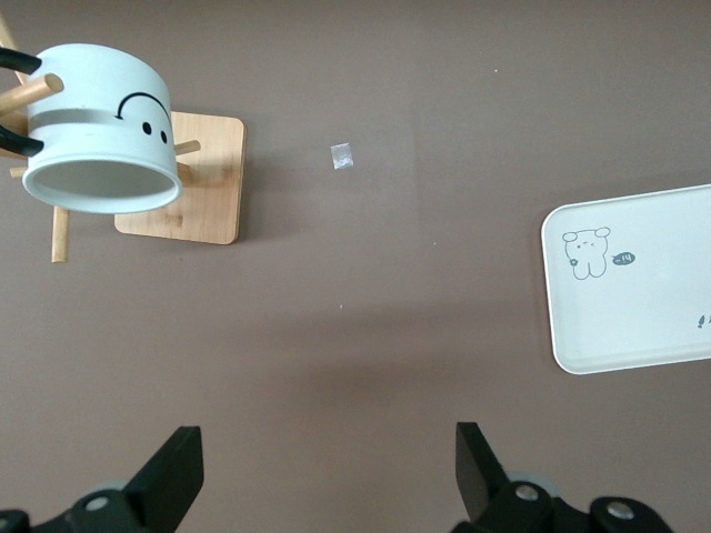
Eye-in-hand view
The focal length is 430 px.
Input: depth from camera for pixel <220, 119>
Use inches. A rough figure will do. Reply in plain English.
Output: The depth of pixel <220, 119> is 21 inches.
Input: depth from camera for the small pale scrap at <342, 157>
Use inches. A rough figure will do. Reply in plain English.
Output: The depth of the small pale scrap at <342, 157> is 21 inches.
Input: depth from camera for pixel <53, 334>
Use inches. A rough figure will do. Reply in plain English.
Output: The depth of pixel <53, 334> is 23 inches.
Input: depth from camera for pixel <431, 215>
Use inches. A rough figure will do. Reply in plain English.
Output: The depth of pixel <431, 215> is 21 inches.
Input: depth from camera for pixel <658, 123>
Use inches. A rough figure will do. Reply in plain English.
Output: The depth of pixel <658, 123> is 21 inches.
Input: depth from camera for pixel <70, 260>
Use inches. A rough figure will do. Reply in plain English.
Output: The depth of pixel <70, 260> is 22 inches.
